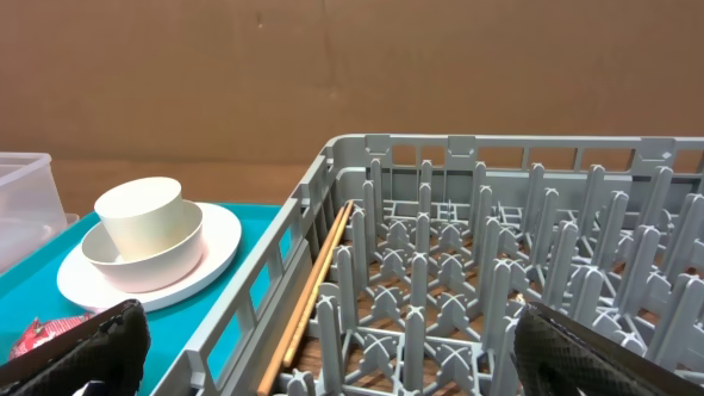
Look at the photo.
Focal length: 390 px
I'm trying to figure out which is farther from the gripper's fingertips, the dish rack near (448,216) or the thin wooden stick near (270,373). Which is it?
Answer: the dish rack
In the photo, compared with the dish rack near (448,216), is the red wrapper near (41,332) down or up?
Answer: down
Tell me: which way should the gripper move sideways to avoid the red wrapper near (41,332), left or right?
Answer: right
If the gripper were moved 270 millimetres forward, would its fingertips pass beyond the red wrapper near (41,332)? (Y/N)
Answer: Y
